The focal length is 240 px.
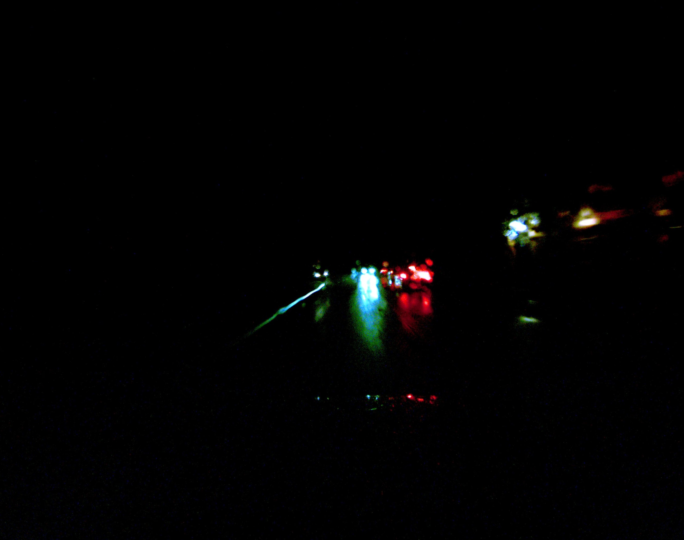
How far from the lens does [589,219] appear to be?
53.7 feet

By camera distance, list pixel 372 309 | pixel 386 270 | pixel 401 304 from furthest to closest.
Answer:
pixel 386 270, pixel 401 304, pixel 372 309

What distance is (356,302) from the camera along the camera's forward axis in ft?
38.3

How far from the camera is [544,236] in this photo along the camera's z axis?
57.4ft

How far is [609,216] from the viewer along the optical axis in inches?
626

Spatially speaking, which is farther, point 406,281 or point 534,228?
point 534,228

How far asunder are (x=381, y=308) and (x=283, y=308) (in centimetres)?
417

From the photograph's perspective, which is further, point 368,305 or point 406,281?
point 406,281

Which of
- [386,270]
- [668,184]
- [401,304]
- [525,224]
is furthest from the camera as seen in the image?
[386,270]

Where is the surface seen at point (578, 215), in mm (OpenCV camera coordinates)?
(16264, -3929, 16593)

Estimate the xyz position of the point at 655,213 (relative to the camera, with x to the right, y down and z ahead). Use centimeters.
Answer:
(1952, -373, 1503)

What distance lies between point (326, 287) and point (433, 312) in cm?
1483

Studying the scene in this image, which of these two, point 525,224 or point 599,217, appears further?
point 525,224

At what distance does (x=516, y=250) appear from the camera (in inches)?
1033

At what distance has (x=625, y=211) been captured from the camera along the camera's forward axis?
15.4 metres

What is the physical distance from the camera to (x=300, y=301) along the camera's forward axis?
513 inches

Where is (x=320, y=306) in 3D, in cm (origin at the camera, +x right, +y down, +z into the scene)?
(-106, 158, 1113)

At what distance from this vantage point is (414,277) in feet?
51.4

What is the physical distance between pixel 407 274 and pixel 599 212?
13.6 meters

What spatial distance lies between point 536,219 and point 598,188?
3.62 metres

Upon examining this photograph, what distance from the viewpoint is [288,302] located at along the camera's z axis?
39.1ft

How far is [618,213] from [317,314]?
815 inches

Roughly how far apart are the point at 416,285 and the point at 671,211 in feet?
52.9
